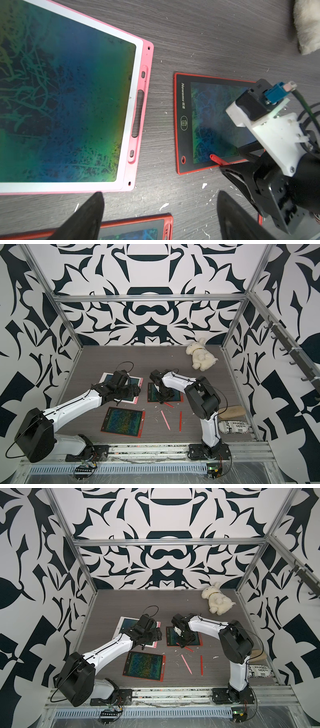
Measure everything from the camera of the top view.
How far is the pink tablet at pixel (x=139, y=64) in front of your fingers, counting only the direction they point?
13.8 cm.
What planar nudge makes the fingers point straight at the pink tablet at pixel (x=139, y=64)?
Left 2.1 cm / up 6.7 cm.
